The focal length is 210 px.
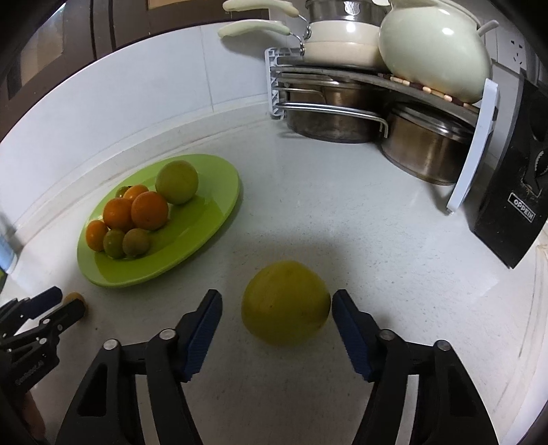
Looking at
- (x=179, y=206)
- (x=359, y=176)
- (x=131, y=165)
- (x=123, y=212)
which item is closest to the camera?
(x=123, y=212)

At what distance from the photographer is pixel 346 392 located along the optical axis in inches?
3.85

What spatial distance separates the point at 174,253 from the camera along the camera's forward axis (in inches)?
6.31

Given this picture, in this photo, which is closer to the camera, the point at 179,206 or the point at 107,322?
the point at 107,322

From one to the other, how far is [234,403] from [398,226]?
20.6 cm

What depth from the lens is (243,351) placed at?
0.122 m

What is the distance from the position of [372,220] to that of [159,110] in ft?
1.335

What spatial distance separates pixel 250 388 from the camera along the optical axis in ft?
0.344

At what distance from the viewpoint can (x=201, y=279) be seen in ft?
0.530

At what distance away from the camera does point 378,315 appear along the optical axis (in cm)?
13.1

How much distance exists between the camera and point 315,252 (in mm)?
174

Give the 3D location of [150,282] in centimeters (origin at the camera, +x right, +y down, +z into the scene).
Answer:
(-11.2, 4.1, 16.0)

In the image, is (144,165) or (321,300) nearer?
(321,300)

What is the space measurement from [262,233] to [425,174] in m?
0.244

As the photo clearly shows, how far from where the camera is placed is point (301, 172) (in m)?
0.260

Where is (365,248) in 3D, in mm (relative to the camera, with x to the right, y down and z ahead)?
(77, 11, 173)

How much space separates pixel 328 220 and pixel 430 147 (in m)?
0.186
